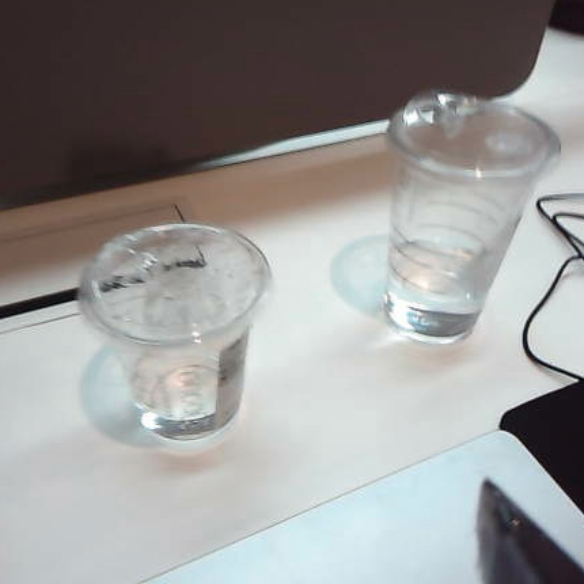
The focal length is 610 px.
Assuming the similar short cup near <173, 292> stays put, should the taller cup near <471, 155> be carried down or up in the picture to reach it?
Down.
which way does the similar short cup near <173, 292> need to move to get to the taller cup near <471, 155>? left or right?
Right.
